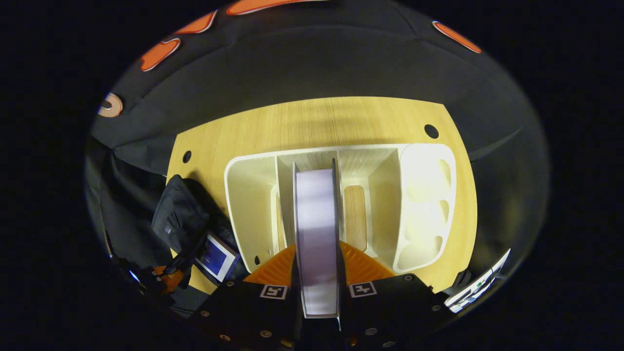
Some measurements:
[request] how far apart the spot at pixel (375, 162) and the book at (316, 229)
No need to be exact.
[reply] Best guess: 18 cm.
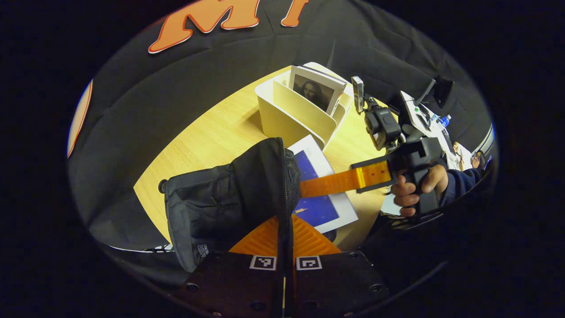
[request] how far apart the worktop at (210, 136) and the spot at pixel (347, 166)
No need to be exact.
[reply] Best guess: 53 cm.
